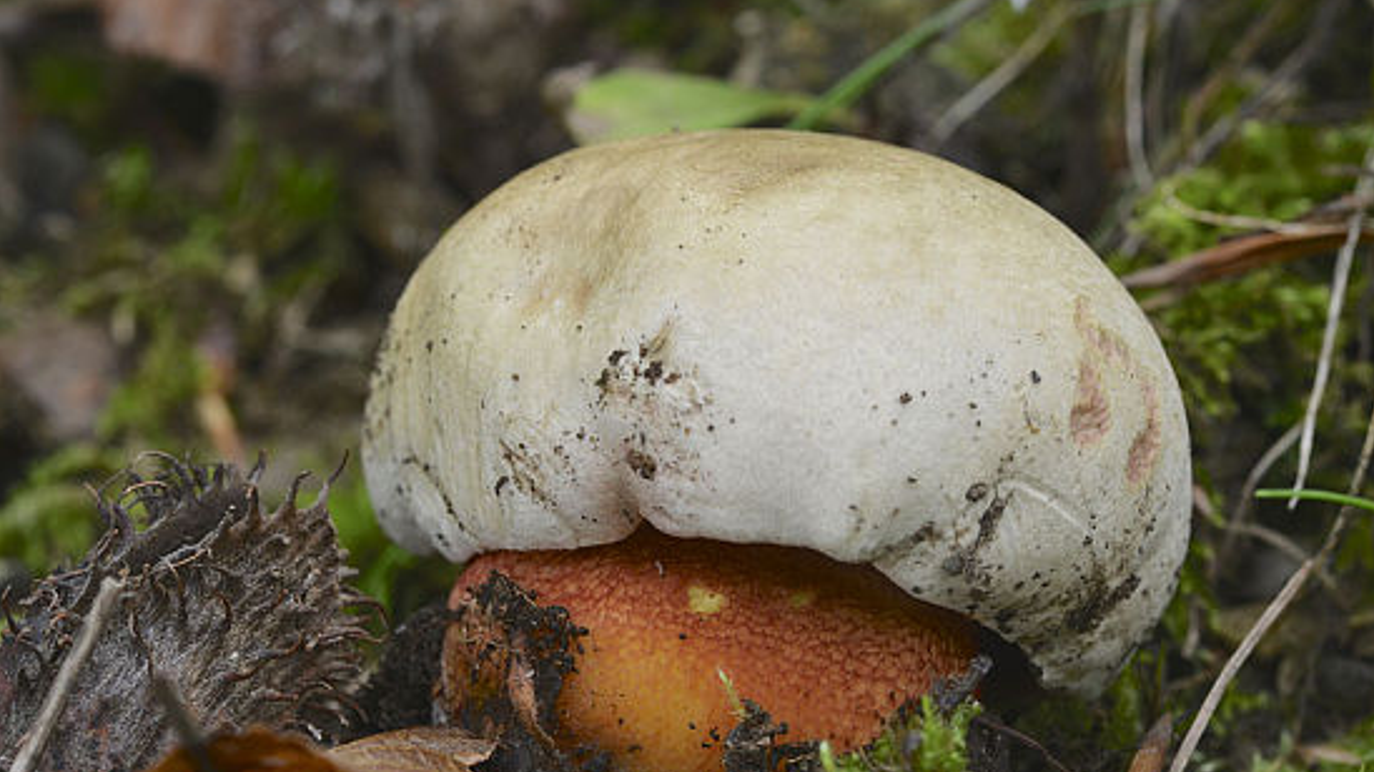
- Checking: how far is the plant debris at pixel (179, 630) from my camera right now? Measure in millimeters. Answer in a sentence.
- The plant debris at pixel (179, 630) is at a depth of 95mm.
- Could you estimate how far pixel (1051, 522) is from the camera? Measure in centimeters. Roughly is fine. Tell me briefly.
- Along the camera's viewing axis, pixel (1051, 522) is 9cm out.
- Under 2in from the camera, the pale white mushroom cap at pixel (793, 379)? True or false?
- False
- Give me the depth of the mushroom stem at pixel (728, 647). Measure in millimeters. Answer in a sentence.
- In this image, the depth of the mushroom stem at pixel (728, 647) is roughly 96mm.
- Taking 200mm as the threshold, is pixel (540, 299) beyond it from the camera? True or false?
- False
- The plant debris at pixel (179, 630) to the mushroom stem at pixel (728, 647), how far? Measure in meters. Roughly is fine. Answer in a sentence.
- The actual distance between the plant debris at pixel (179, 630) and the mushroom stem at pixel (728, 647) is close to 0.03m.
